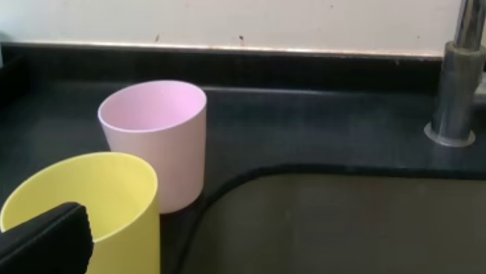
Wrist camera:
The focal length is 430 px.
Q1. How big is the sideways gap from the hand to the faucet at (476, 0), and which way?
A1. About 0.145 m to the right.

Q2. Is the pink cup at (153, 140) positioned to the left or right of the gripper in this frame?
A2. Looks like left.

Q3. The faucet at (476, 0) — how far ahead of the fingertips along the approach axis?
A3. 0.290 m more.

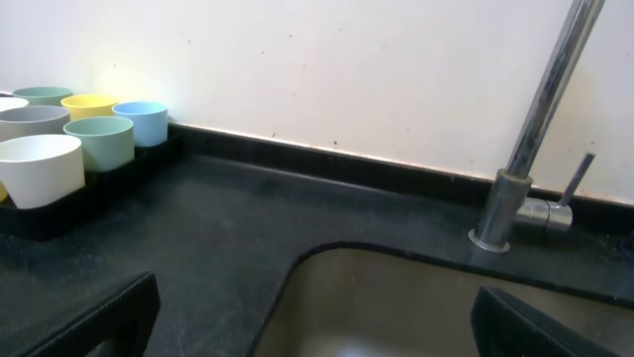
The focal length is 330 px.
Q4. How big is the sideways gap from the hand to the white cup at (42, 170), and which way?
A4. About 0.280 m to the left.

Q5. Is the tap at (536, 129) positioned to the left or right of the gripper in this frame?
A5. Looks like right.

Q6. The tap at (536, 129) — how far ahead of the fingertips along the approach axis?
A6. 0.258 m more.

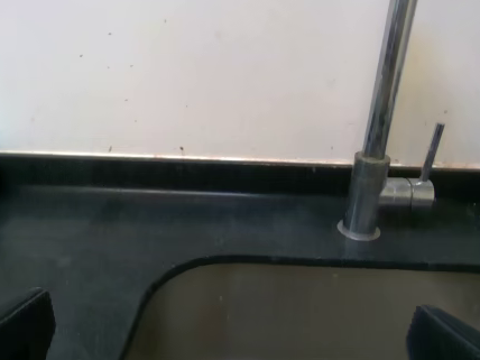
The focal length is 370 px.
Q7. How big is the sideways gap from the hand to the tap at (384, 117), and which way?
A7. About 0.148 m to the right.

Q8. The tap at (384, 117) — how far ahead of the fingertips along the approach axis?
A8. 0.289 m more.

